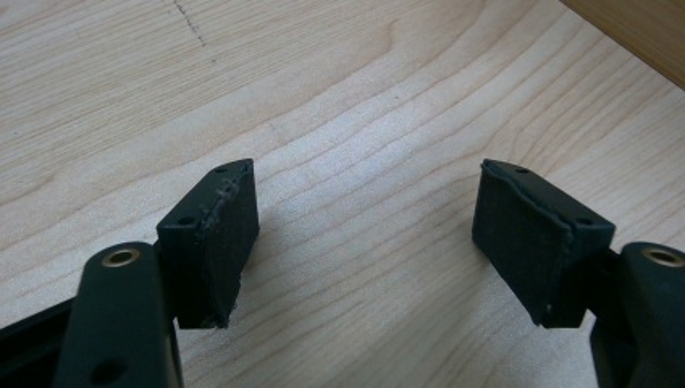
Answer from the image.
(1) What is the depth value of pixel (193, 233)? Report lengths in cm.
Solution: About 6.3 centimeters.
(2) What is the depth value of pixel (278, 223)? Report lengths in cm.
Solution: About 10.6 centimeters.
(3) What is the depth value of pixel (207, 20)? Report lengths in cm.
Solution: About 14.4 centimeters.
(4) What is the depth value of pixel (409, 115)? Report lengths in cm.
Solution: About 12.3 centimeters.
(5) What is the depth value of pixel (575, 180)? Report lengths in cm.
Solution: About 11.2 centimeters.
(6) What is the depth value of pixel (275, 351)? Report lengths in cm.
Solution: About 9.1 centimeters.
